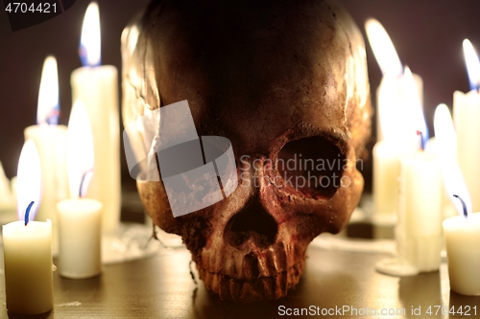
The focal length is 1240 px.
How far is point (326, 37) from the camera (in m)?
0.578
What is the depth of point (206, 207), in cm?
57.9
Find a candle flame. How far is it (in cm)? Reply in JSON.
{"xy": [450, 159], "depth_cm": 60.2}
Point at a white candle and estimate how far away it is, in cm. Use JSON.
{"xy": [391, 123], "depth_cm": 71.7}
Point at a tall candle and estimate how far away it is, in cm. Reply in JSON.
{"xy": [415, 194], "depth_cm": 62.6}
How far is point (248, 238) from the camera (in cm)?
57.4
